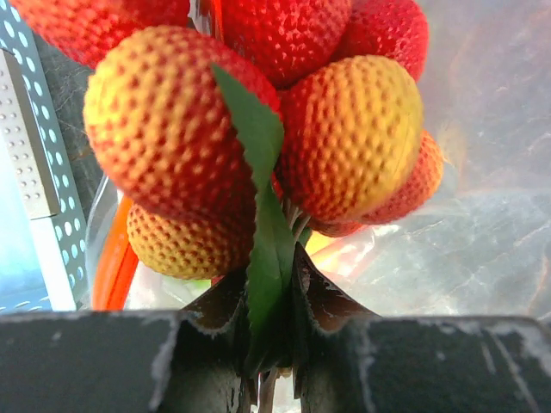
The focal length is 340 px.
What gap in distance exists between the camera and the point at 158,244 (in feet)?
0.33

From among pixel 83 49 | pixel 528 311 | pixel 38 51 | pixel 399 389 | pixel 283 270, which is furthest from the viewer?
pixel 528 311

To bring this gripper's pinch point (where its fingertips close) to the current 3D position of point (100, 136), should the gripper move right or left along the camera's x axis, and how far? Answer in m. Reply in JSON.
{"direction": "left", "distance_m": 0.037}

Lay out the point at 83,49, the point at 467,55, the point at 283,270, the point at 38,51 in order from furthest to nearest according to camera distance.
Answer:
the point at 467,55 > the point at 38,51 > the point at 283,270 > the point at 83,49

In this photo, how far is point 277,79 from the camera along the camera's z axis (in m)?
0.09

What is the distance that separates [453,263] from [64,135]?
1.093 ft

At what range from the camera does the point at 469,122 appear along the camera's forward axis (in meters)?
0.29

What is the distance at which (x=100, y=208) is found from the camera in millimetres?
242

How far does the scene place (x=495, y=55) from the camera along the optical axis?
0.944ft

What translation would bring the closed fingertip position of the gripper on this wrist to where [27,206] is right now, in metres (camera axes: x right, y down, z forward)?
(-0.118, -0.019, 0.009)

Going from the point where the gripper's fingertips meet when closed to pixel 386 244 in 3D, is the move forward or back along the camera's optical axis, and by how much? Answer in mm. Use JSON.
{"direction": "forward", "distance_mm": 141}

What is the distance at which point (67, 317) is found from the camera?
3.4 centimetres

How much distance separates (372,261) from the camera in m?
0.29

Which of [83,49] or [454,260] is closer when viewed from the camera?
[83,49]

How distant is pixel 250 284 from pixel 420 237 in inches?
9.55

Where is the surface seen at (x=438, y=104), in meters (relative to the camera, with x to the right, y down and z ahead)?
(0.134, -0.086, 0.283)

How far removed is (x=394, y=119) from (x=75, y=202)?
218 millimetres

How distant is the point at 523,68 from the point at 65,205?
377mm

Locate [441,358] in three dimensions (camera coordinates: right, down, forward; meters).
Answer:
(0.015, 0.014, 0.031)

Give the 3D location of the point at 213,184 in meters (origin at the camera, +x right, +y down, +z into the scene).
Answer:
(-0.016, -0.005, 0.080)

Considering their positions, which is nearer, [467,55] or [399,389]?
[399,389]

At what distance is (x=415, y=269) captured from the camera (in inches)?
11.74

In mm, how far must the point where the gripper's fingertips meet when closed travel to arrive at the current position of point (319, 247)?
134

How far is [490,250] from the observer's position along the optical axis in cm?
31.1

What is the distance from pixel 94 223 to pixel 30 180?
0.296 ft
